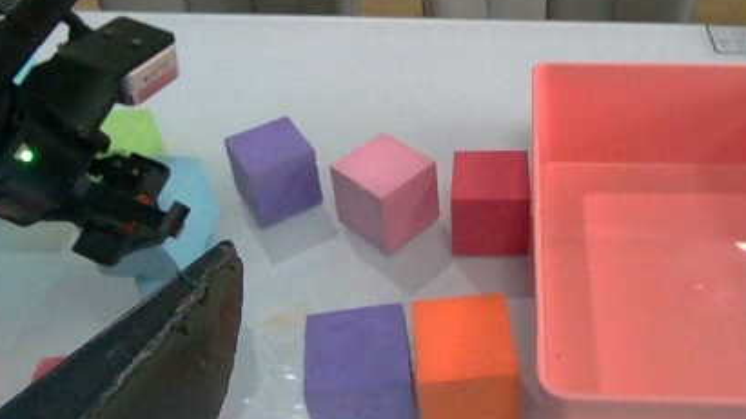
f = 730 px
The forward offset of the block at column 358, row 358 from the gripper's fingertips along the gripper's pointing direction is 21.9 centimeters.
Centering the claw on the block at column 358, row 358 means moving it 8.1 centimeters to the left and 26.9 centimeters down.
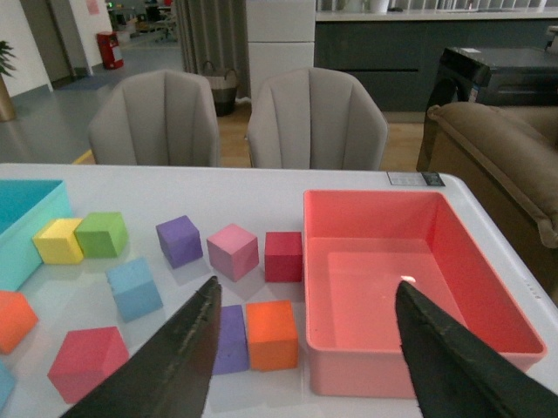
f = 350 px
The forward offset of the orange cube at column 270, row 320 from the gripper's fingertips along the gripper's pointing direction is 23.8 centimeters.
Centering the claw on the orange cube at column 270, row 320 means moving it 2.0 centimeters to the left and 26.9 centimeters down.
